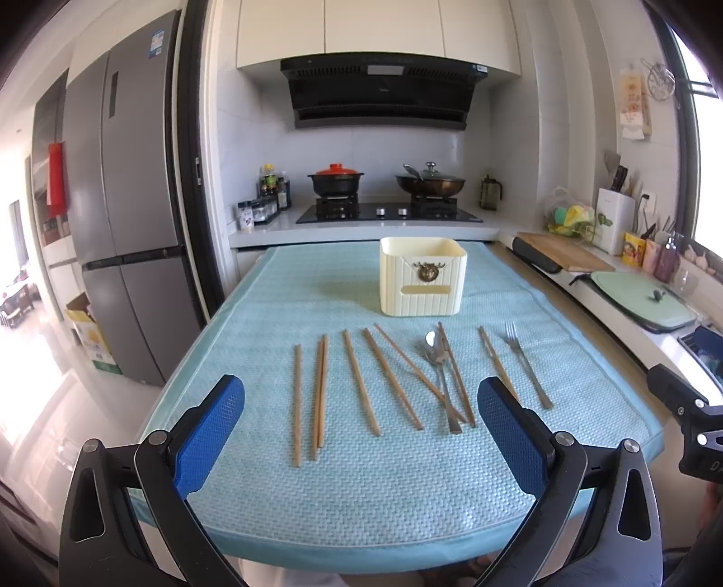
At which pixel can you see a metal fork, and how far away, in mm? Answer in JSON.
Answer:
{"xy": [526, 370], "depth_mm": 377}

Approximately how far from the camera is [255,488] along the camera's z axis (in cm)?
23.1

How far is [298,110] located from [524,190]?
112.5 centimetres

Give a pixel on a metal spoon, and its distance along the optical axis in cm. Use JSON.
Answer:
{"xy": [440, 377], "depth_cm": 38.0}

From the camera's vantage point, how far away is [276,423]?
31.7 cm

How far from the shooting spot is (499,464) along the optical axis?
0.245 m

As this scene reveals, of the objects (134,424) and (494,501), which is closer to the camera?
(494,501)

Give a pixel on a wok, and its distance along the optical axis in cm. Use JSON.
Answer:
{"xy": [429, 180], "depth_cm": 102.0}

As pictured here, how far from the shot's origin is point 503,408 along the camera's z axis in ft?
0.278

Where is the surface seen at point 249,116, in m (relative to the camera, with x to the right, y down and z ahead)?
(-0.510, -0.852, 1.021)

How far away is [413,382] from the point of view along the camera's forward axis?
1.238 ft

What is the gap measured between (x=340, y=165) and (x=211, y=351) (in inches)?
38.26

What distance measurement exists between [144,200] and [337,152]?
96.8 centimetres

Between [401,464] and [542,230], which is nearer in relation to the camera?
[401,464]

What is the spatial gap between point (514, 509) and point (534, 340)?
33.4 cm

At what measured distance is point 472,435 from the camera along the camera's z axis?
289 millimetres

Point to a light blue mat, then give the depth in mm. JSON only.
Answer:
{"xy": [384, 487], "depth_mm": 237}

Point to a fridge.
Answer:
[122,216]

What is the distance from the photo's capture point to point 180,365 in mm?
405

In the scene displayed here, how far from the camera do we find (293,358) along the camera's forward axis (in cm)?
43.4

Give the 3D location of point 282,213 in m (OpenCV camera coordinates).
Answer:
(-0.363, -0.407, 1.250)

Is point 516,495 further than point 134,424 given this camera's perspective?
No

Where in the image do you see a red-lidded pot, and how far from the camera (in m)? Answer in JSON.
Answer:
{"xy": [336, 180], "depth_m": 1.084}
